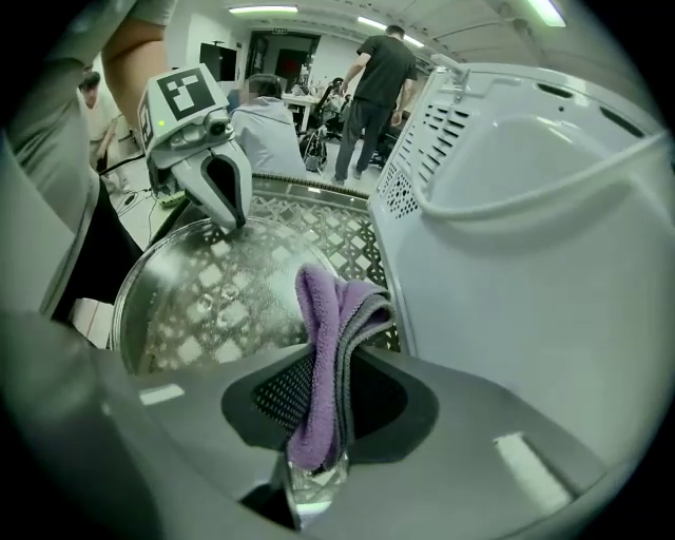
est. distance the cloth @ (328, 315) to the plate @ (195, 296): 16.2 centimeters
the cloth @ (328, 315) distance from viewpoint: 8.3 centimeters
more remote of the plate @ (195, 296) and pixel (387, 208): pixel (387, 208)
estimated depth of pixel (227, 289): 15.7 centimeters
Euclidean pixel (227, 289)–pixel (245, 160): 16.5 centimeters
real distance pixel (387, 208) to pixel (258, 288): 19.5 centimeters
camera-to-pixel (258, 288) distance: 16.9 centimeters
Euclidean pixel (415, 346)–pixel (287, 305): 13.2 centimeters
